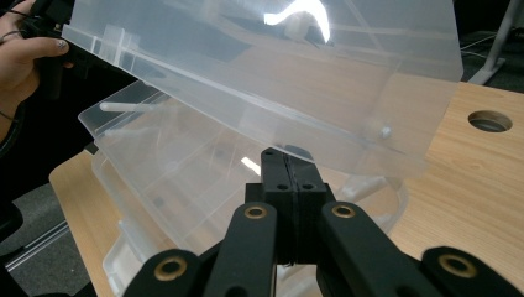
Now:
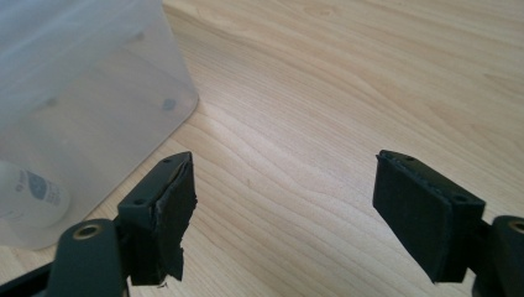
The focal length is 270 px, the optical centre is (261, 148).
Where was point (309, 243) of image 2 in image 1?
out of view
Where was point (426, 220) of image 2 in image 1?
on the gripper
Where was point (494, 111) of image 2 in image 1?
out of view
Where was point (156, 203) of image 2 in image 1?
on the gripper
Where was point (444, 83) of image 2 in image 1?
out of view
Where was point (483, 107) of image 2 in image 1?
out of view
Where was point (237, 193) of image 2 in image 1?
out of view
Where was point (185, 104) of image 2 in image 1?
hidden
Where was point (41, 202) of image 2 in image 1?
out of view
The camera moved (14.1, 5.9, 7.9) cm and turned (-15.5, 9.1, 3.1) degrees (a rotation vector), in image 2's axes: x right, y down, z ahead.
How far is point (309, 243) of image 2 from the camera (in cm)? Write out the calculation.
In image 1: out of view, so can't triangulate
Depth by eye ≈ 17.1 cm
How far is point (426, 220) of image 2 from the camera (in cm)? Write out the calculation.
In image 1: it moves with the camera, so can't triangulate
Depth by eye ≈ 7.4 cm
